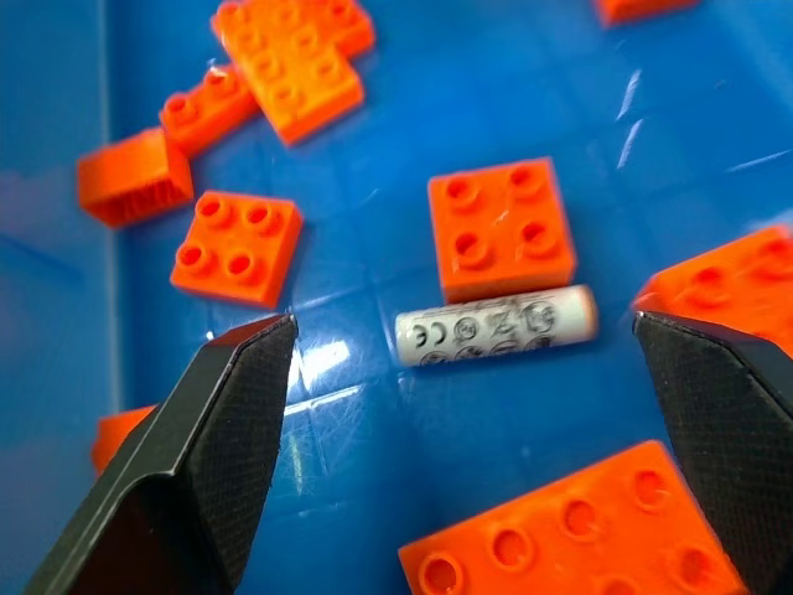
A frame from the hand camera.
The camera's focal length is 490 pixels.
(1) If you rotated this photo by 180 degrees, would the square orange brick at [502, 226] be the lower of the two, compared with the batteries?
A) yes
B) no
Solution: A)
(2) If the photo is rotated 90 degrees clockwise, which ends up farther right: the batteries or the square orange brick at [502, 226]?
A) the batteries
B) the square orange brick
Solution: B)
